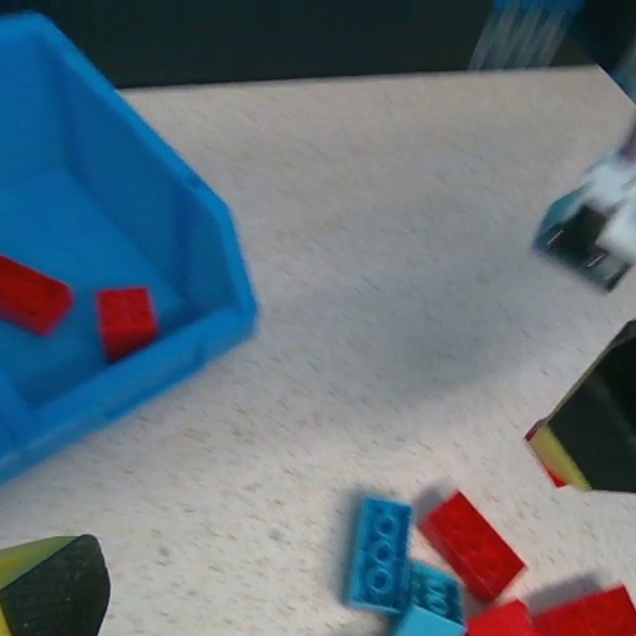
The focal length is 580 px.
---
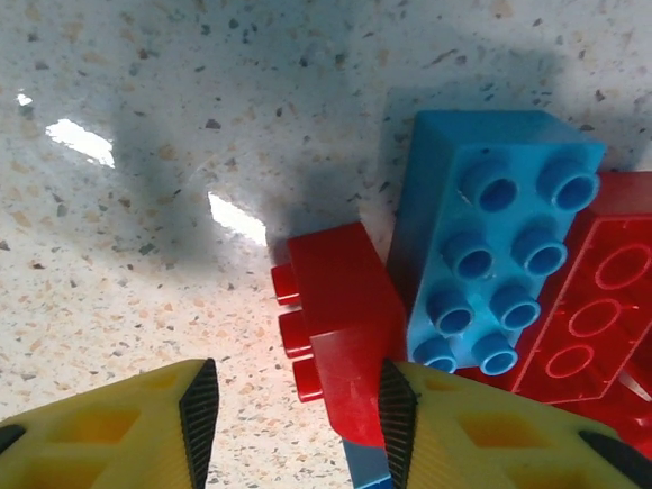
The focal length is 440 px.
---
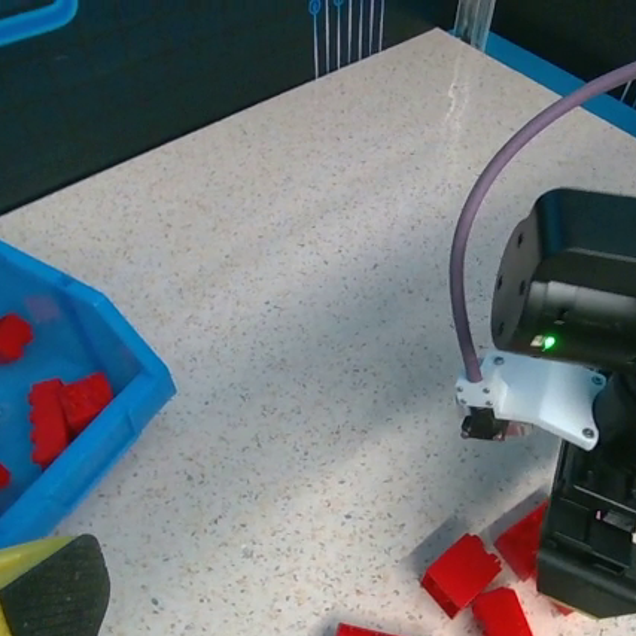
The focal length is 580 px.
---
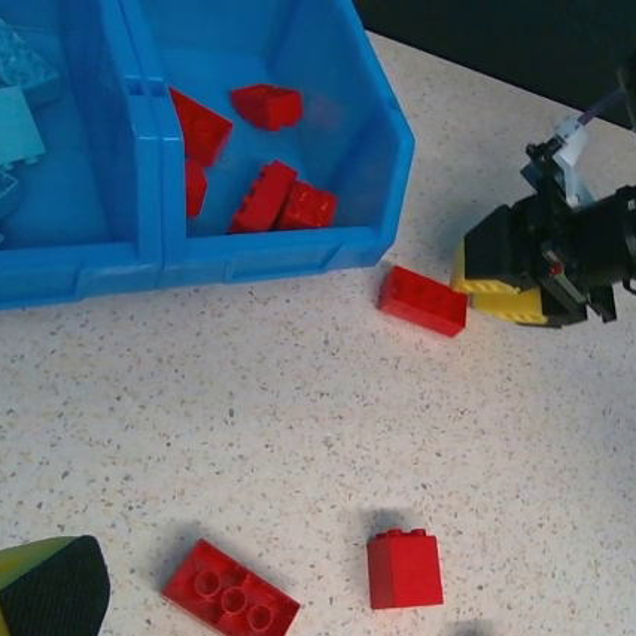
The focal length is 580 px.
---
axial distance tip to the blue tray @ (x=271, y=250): 0.269 meters
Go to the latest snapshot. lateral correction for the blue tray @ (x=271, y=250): left
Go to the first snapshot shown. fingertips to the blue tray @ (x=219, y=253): 0.283 meters
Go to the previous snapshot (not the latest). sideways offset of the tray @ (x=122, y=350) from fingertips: 0.178 meters to the left
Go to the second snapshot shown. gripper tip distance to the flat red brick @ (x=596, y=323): 0.077 meters
